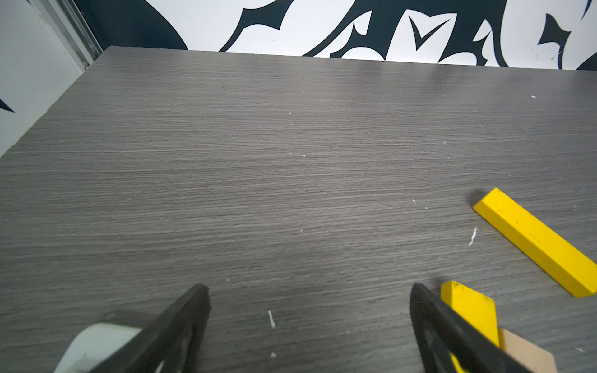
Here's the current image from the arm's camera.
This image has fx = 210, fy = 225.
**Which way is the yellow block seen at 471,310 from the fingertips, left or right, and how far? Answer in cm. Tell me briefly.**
Should be 10.9 cm right.

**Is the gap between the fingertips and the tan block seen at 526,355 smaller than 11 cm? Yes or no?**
no

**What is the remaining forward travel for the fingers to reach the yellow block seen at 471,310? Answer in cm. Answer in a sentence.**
I'd say 2.2 cm.

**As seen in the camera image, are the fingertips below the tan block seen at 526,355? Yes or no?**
No.

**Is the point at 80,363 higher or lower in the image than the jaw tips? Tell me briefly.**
The point at 80,363 is lower in the image.

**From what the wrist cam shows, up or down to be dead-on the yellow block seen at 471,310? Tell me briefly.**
Down from the camera's view.

